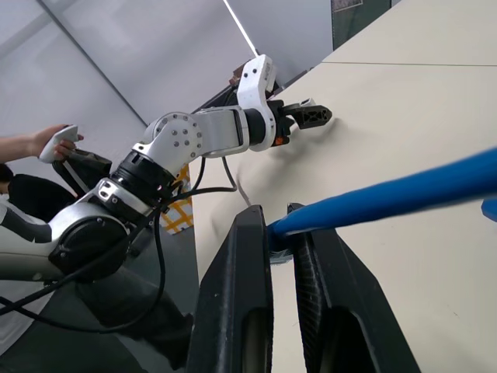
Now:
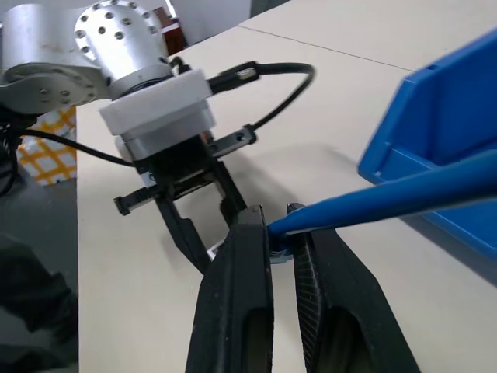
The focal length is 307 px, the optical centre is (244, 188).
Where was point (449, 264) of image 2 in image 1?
out of view
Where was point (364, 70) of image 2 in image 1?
[469, 78]
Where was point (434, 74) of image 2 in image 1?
out of view
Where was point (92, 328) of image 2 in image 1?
out of view
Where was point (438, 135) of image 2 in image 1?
out of view
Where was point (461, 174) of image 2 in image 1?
on the gripper
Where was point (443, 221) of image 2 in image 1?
out of view
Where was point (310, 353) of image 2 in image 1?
on the gripper
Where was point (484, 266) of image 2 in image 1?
out of view
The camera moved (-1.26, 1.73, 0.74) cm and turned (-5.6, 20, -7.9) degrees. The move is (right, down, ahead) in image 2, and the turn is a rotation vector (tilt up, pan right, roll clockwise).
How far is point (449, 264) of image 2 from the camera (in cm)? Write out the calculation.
In image 1: out of view, so can't triangulate
Depth by eye ≈ 18.1 cm
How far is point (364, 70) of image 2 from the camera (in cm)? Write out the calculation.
In image 1: (469, 78)
Lens distortion: small
Corrected for the turn = (469, 78) rotated by (5.6, -20, 7.9) degrees = (350, 86)
Parallax in y = 86 − 70 = 16 px
Pixels from centre = 86 − 188 = -102 px
Depth = (focal length × move down − pixels from centre × move ahead) ÷ parallax = (307 × 1.73 − (-102) × 0.74) ÷ 16 = (531.11 − (-75.48)) ÷ 16 = 606.59 ÷ 16 = 37.9 cm
